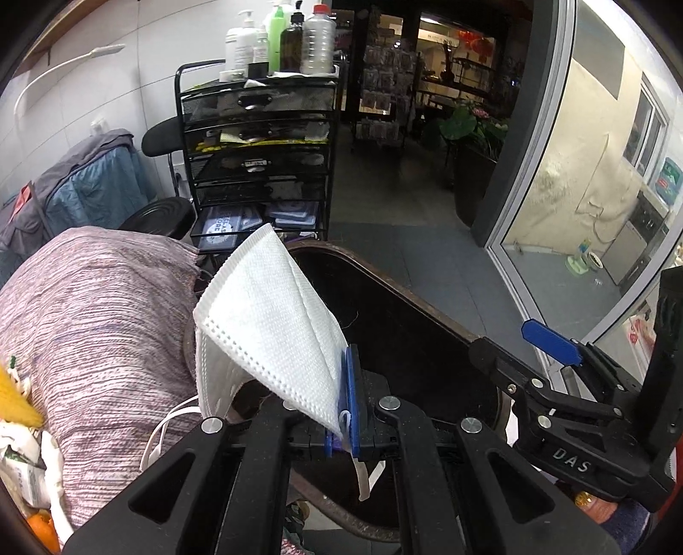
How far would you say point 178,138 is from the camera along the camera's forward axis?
636mm

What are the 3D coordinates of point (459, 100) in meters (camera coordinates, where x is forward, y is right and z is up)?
(2.813, 1.692, 2.706)

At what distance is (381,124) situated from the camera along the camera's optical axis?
227.0 cm

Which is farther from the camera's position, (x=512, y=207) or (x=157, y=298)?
(x=512, y=207)

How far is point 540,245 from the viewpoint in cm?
129.6

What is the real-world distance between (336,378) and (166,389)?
0.140 meters

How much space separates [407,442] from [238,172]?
61.4 centimetres

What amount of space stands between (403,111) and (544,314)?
2.246 m

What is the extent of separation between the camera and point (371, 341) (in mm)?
343

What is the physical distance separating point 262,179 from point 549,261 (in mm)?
1670

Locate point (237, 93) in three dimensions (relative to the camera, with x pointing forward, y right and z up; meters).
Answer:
(0.377, -0.206, 0.375)

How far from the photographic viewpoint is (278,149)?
49.9 centimetres

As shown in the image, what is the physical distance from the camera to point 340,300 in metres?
0.332

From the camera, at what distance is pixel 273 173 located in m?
0.538

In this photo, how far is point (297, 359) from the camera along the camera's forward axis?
0.262ft

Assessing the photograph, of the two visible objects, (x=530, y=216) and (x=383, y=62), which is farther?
(x=383, y=62)

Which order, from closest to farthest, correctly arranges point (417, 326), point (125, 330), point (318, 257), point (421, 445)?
point (421, 445), point (125, 330), point (417, 326), point (318, 257)

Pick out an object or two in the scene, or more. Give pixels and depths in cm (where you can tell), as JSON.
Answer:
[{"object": "orange", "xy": [41, 530]}, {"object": "white folded face mask", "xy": [273, 325], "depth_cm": 7.9}, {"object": "dark brown trash bin", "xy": [427, 308], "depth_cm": 25.9}, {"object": "blue-covered bed", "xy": [81, 188]}, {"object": "striped cloth", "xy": [98, 316]}, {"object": "glass door", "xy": [598, 179]}]
